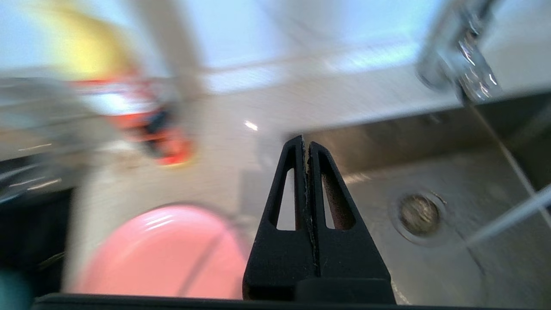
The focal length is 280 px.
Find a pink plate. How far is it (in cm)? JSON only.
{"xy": [171, 254], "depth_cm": 33.7}
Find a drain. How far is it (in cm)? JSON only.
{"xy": [418, 212], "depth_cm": 56.3}
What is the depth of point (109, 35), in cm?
23.3
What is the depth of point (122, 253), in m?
0.329
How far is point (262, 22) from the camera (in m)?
0.367
